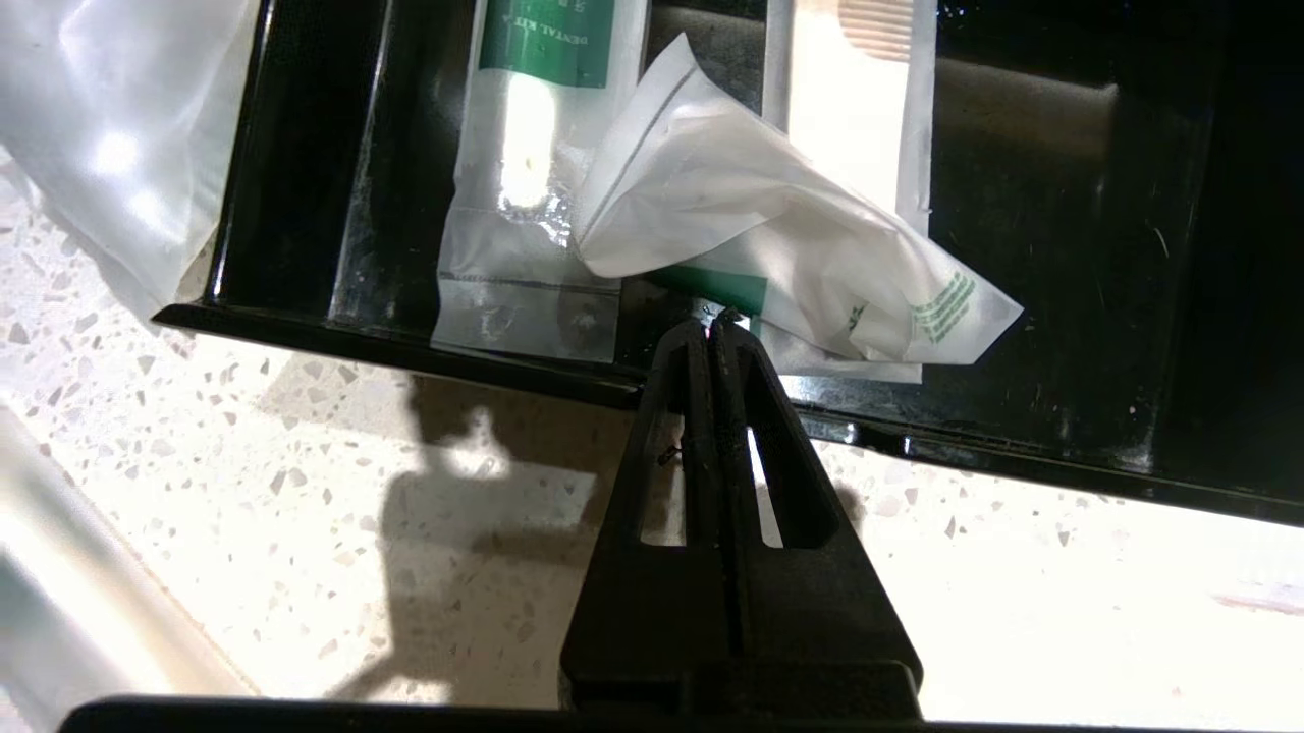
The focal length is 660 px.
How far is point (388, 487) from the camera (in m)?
0.159
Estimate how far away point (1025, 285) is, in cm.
15.8
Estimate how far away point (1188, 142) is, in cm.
15.8
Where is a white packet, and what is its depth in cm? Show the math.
Location: (699, 184)
Edge pixels: (610, 132), (896, 361)
Apparent size = √((896 − 610)² + (361 − 132)²) = 366 px
Real size ≈ 7.3 cm
Distance = focal length × real size ÷ apparent size = 660 × 7.3 ÷ 366 = 13.2 cm
